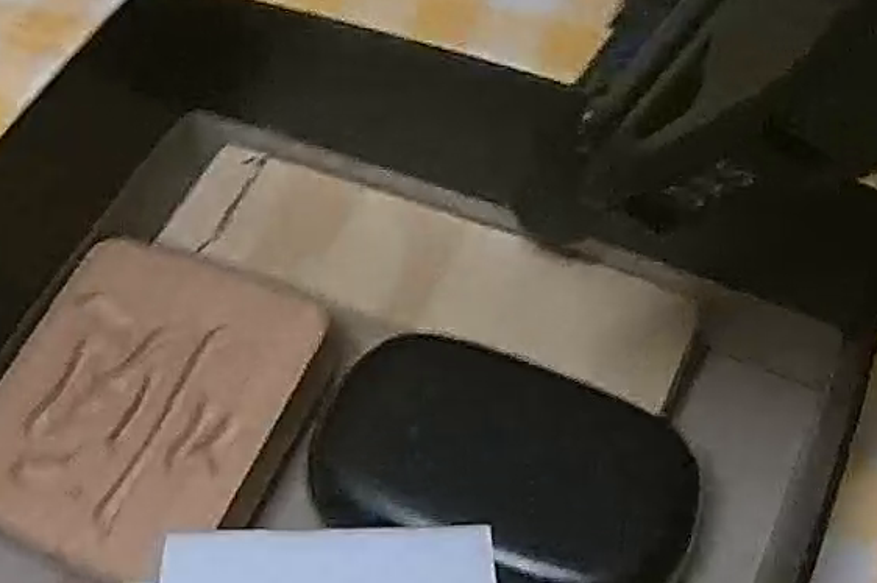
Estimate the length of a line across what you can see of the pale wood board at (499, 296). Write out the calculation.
Actual size ≈ 12.6 cm
Endpoints: (187, 192), (687, 359)
Apparent size = sqrt((687 - 187)^2 + (359 - 192)^2) = 527 px
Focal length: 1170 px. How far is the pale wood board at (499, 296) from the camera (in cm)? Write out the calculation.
Distance from the camera = focal length * actual size / apparent size = 1170 * 12.6 / 527 = 28.0 cm
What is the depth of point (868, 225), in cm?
21.1
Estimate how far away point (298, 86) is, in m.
0.264
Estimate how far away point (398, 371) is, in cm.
23.8
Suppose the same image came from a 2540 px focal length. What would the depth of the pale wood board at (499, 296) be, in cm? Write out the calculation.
Distance from the camera = focal length * actual size / apparent size = 2540 * 12.6 / 527 = 60.7 cm
